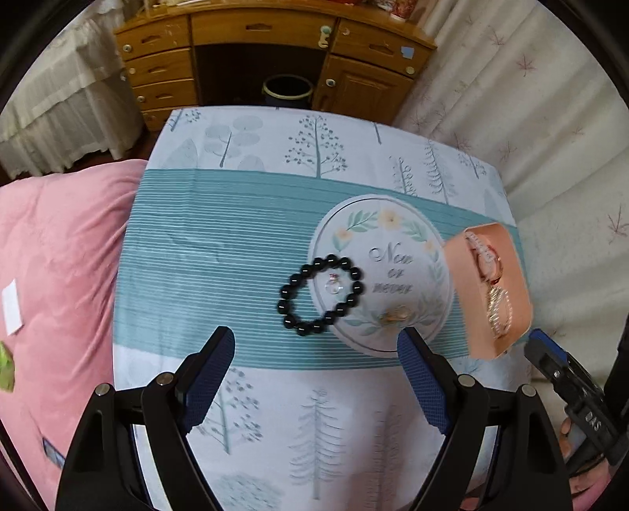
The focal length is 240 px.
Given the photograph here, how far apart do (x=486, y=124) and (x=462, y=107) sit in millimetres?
78

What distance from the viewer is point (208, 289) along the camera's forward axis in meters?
0.239

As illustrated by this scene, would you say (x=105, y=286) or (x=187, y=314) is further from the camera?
(x=105, y=286)

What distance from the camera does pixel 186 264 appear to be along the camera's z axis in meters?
0.241

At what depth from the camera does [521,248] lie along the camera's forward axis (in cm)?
35.7

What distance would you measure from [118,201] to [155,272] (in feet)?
0.960

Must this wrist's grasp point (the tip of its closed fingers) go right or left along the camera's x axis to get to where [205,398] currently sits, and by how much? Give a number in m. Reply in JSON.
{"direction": "left", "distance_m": 0.042}

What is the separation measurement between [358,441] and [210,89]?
1281 mm

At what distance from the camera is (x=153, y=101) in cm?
71.0

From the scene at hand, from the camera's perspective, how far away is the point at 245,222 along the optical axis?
265 millimetres

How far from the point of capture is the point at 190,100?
76.1 centimetres

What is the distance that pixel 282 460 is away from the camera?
0.203m

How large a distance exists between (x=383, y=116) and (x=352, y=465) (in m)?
1.111

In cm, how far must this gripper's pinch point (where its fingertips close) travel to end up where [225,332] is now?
4.8

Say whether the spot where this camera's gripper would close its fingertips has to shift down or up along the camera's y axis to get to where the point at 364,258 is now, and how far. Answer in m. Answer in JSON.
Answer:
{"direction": "up", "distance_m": 0.044}

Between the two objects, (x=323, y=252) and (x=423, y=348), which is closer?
(x=423, y=348)

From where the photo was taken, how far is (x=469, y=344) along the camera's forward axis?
27.6 centimetres

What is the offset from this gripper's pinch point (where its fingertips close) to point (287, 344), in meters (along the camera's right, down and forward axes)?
(-0.026, 0.046, 0.110)

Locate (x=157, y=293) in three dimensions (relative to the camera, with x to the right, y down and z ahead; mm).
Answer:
(-172, 29, 227)

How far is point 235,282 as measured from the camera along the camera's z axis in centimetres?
24.6

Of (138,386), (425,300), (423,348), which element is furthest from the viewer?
(425,300)

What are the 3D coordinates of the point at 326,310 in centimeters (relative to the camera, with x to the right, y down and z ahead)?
(1.4, 4.7, 25.7)

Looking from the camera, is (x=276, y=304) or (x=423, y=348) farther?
(x=276, y=304)

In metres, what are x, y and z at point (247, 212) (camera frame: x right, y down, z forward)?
(-0.076, -0.063, 0.269)

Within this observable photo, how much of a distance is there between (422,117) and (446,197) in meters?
0.543

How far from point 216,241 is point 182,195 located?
8.1 centimetres

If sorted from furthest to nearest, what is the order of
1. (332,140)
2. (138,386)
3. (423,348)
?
(332,140), (138,386), (423,348)
